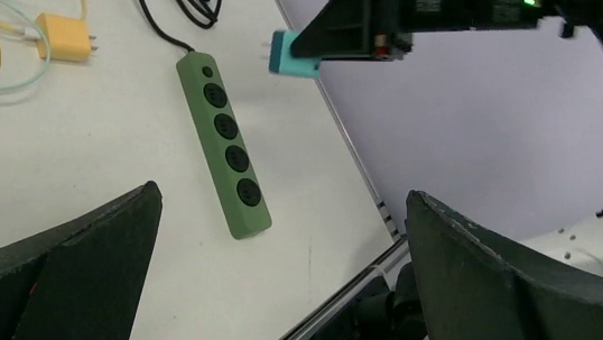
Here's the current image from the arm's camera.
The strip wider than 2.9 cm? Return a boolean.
true
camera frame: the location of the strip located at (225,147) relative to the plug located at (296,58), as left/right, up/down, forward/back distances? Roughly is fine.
left 9 cm, then down 8 cm, then forward 13 cm
